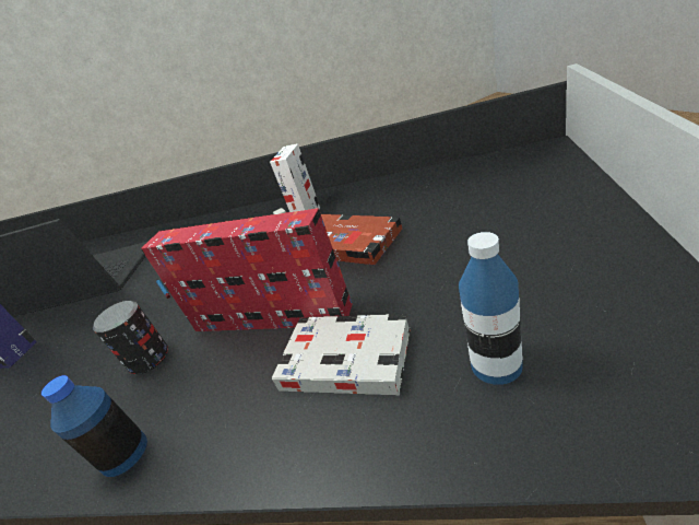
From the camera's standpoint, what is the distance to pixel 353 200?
103.8 cm

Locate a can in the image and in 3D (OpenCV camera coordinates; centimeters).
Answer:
(131, 337), at (-35.4, 12.2, 66.2)

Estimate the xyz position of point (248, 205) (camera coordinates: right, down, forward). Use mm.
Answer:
(-304, -173, 1227)

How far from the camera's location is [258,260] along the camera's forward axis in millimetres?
616

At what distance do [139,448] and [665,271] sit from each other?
767 millimetres

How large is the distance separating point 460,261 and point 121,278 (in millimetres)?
813

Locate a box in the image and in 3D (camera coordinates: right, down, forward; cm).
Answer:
(294, 179), at (-12.5, -18.7, 92.3)

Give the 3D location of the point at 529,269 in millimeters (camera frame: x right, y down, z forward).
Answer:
(287, 11, 650)

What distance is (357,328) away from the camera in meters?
0.605

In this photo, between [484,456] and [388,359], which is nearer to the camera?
[484,456]

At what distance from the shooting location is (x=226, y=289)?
669mm

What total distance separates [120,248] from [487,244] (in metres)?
1.102

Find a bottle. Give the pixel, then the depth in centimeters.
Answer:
(94, 426), 50.0 centimeters

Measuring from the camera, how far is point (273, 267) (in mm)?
617

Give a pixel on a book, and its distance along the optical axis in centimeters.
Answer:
[345,356], 56.6 centimeters

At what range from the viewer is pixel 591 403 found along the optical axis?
447 mm

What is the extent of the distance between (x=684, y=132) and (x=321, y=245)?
51.9 cm

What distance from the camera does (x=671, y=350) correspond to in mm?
472

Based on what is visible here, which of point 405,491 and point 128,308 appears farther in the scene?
point 128,308

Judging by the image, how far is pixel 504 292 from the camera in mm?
423
